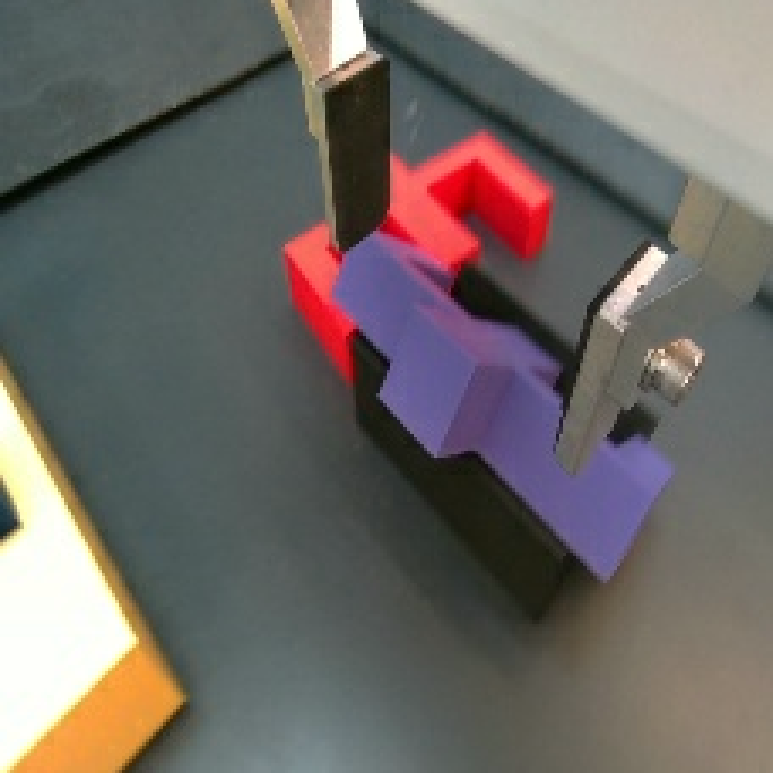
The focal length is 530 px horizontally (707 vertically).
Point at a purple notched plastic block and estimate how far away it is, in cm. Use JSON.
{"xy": [459, 381], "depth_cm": 18.4}
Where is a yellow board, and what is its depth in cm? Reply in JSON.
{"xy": [86, 683], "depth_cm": 16.7}
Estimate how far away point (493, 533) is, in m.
0.229
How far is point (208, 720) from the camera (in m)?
0.214
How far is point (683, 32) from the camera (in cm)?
6.2
